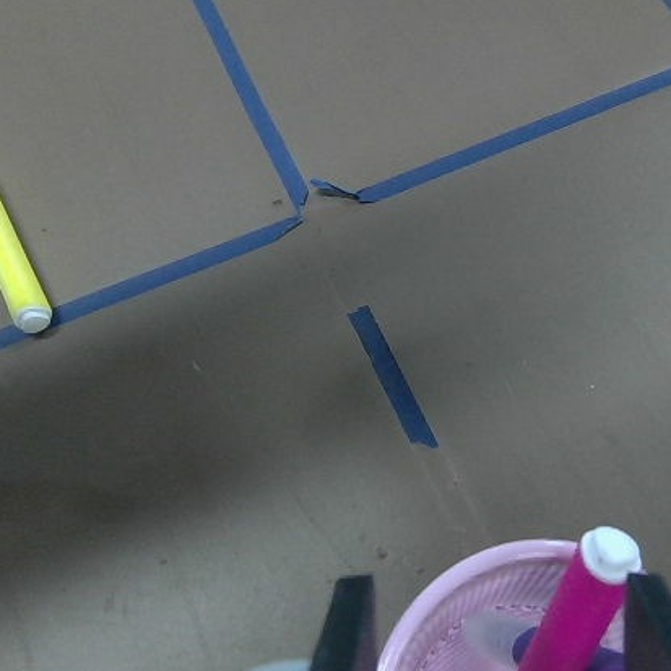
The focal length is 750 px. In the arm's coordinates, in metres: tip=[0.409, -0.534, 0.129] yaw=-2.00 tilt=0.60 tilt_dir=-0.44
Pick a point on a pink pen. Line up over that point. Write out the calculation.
Pink pen: pixel (587, 603)
Spot straight below the gripper: (485, 659)
Offset right in the picture: about 0.022 m
Offset up in the picture: about 0.006 m
Picture right, in the arm's axes = (cos(yaw), sin(yaw)) = (cos(-2.00), sin(-2.00)) = (-0.416, -0.909)
Picture up, in the arm's axes = (-sin(yaw), cos(yaw)) = (0.909, -0.416)
Move = offset right * picture right + offset up * picture up = 0.022 * (-0.416, -0.909) + 0.006 * (0.909, -0.416) = (-0.004, -0.022) m
Goal = tip + move = (0.409, -0.534) + (-0.004, -0.022) = (0.405, -0.556) m
Length of the move = sqrt((-0.004)^2 + (-0.022)^2) = 0.022 m
Lined up already (within 0.02 m)? 0.022 >= 0.02, so no
